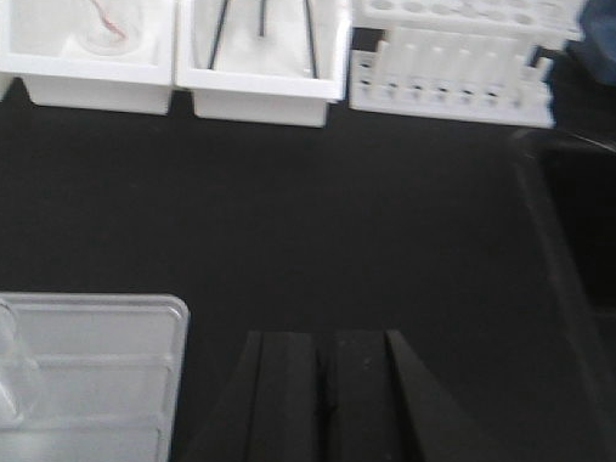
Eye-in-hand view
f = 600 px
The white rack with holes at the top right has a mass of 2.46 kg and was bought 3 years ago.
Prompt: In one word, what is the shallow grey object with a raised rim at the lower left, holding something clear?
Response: Tray

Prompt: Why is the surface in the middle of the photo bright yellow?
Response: The surface in the middle isn't yellow; it's black.

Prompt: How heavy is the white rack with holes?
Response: 2.46 kg

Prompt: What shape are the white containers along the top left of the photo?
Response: They look rectangular.

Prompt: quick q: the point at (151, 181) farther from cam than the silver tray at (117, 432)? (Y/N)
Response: Y

